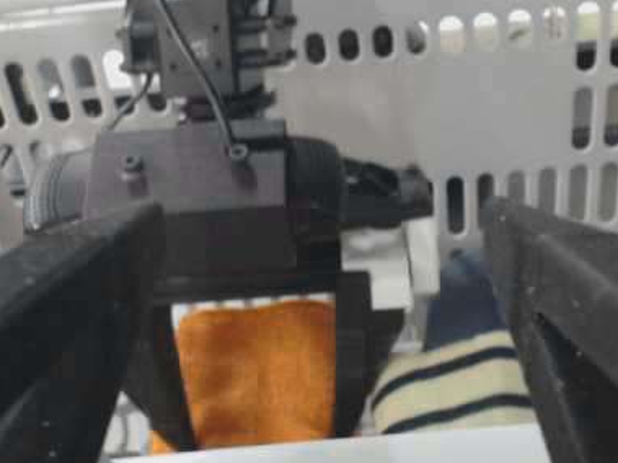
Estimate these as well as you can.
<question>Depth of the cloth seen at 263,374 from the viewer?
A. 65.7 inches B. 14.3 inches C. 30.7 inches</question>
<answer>B. 14.3 inches</answer>
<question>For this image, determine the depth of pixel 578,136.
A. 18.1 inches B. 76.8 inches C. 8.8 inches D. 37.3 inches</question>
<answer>A. 18.1 inches</answer>
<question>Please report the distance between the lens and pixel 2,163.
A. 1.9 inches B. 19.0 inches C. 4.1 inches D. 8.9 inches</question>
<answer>B. 19.0 inches</answer>
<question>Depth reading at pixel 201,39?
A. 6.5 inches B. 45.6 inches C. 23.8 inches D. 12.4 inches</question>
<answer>D. 12.4 inches</answer>
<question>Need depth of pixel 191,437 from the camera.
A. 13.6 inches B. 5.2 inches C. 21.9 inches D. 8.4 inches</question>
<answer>A. 13.6 inches</answer>
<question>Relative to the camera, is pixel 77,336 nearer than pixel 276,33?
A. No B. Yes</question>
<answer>B. Yes</answer>
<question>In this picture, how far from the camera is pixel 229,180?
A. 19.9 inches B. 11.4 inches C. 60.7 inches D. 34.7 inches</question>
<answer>B. 11.4 inches</answer>
